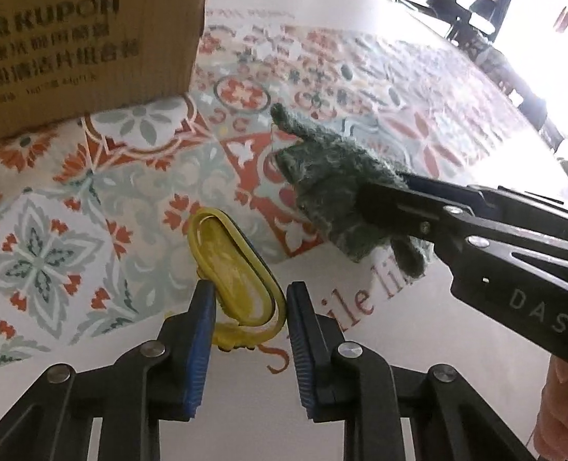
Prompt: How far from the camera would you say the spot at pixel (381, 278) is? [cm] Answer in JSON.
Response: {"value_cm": 20.9}

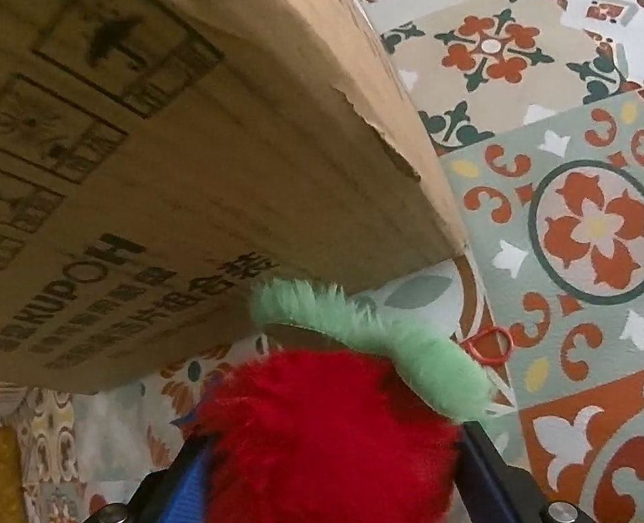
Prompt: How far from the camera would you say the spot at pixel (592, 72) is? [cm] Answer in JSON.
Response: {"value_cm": 13.5}

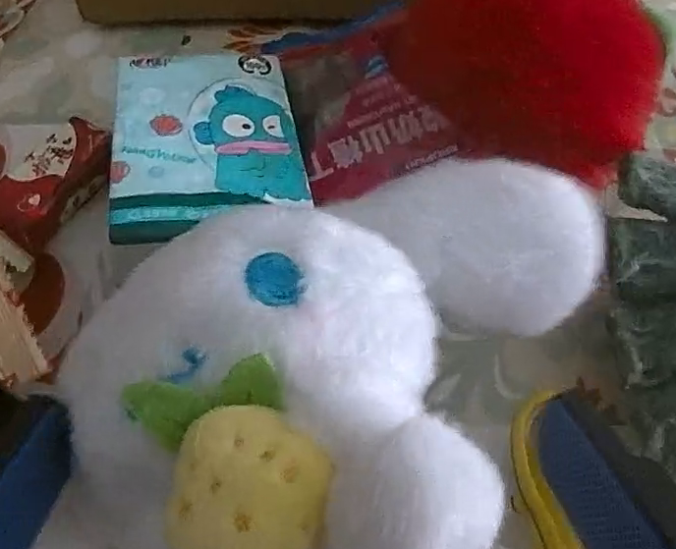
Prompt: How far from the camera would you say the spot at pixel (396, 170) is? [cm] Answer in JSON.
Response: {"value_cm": 16.7}

